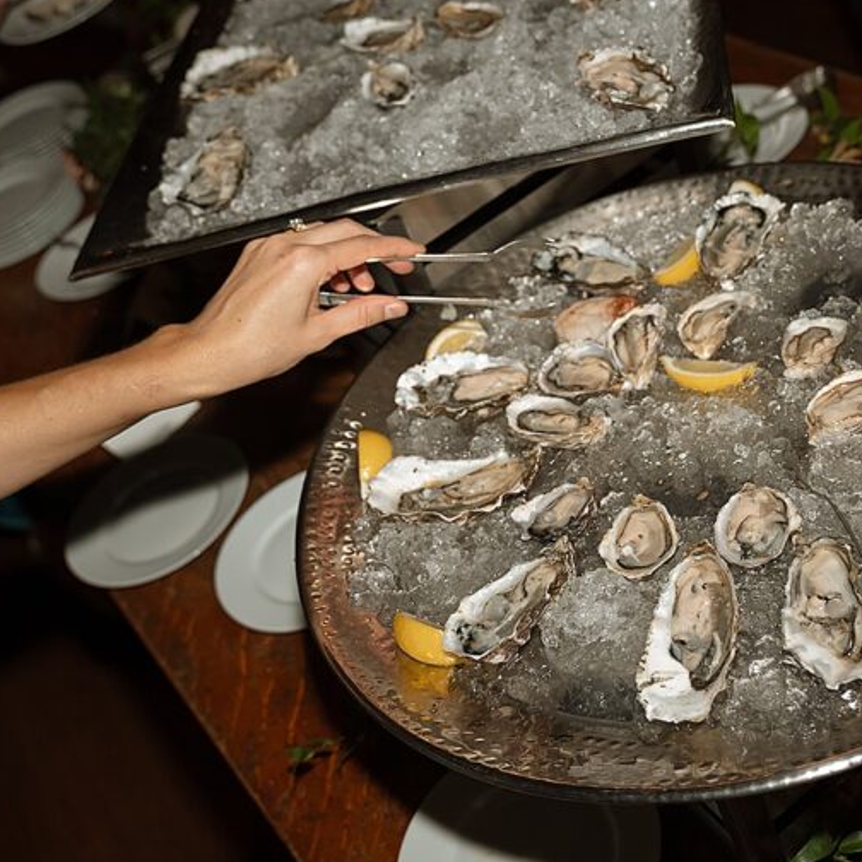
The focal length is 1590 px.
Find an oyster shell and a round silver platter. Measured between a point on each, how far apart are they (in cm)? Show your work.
Oyster shell: pixel (690, 640), depth ≈ 75.0 cm
Round silver platter: pixel (698, 753), depth ≈ 70.9 cm
Difference in the image plane ≈ 4.2 cm
Depth difference = 75.0 - 70.9 = 4.1 cm
Straight-line distance = sqrt(difference in the image plane^2 + depth difference^2) = sqrt(4.2^2 + 4.1^2) = 5.9 cm
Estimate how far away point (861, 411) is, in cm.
82.9
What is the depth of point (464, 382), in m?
0.92
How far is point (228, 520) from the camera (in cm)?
111.6
